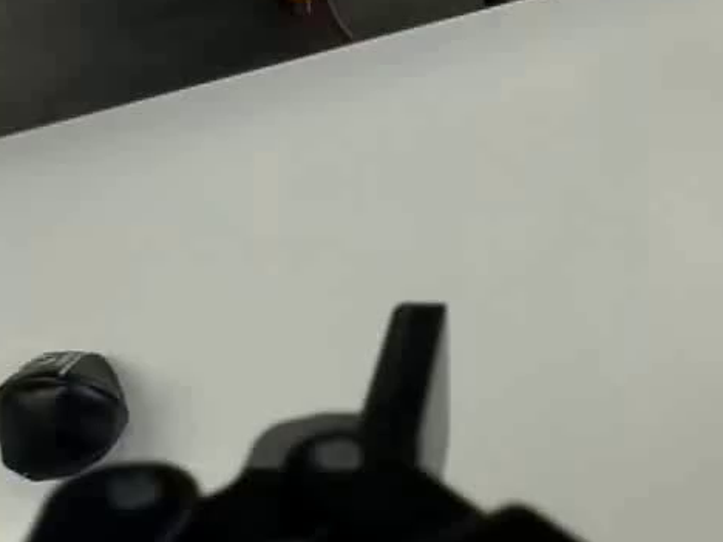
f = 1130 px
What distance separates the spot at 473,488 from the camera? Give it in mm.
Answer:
Roughly 619mm from the viewpoint.
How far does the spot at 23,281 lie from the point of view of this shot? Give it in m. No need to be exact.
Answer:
It's about 0.57m away.
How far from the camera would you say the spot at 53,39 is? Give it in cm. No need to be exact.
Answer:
Estimated at 142cm.
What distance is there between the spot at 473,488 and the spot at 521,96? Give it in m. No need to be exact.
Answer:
Straight line: 0.21m.
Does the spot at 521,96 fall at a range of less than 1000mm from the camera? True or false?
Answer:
true
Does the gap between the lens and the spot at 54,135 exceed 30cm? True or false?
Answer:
true
